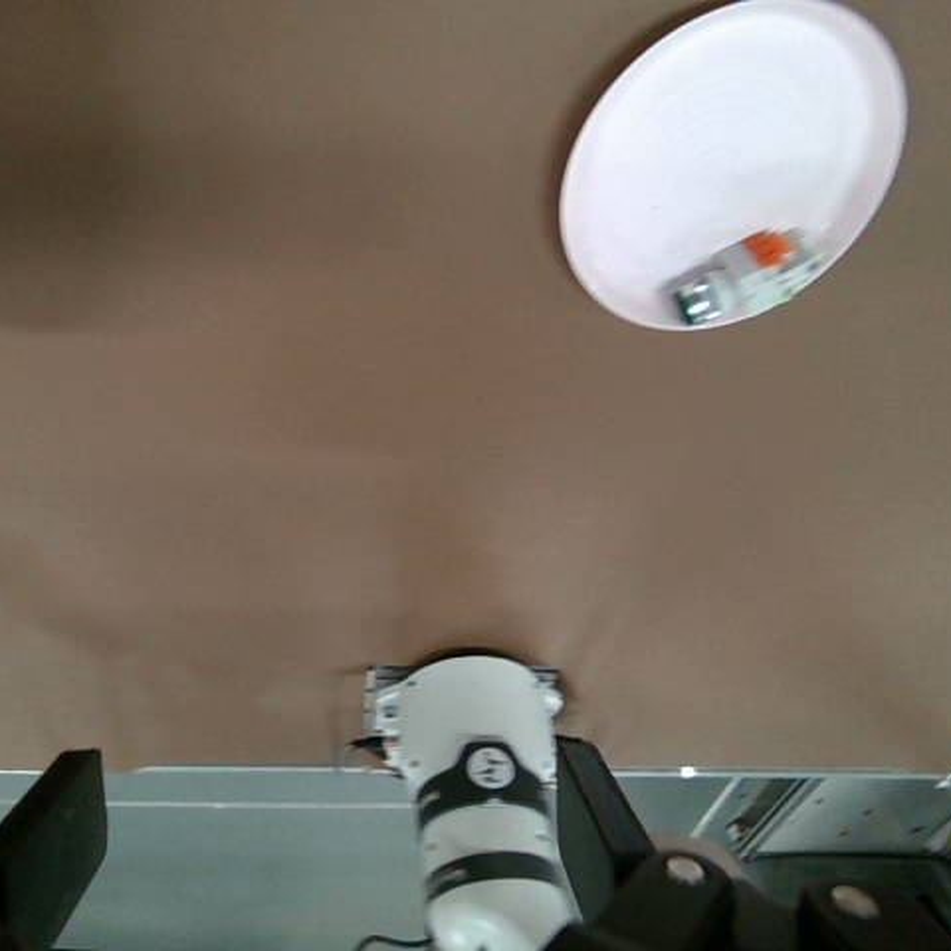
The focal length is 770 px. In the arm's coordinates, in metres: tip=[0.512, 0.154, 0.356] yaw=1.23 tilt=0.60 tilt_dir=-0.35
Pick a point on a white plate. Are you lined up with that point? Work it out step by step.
White plate: at (757, 119)
Spot straight below the gripper: (356, 166)
Gap right in the image ≈ 0.224 m
Gap up in the image ≈ 0.024 m
Image right, in the arm's axes = (cos(yaw), sin(yaw)) = (cos(1.23), sin(1.23)) = (0.334, 0.942)
Image up, in the arm's axes = (-sin(yaw), cos(yaw)) = (-0.942, 0.334)
Move = gap right × image right + gap up × image up = 0.224 × (0.334, 0.942) + 0.024 × (-0.942, 0.334) = (0.052, 0.219) m
Target = tip + move = (0.512, 0.154) + (0.052, 0.219) = (0.564, 0.373) m
Length of the move = √(0.052² + 0.219²) = 0.225 m
Lined up (within 0.02 m)? 0.225 ≥ 0.02, so no
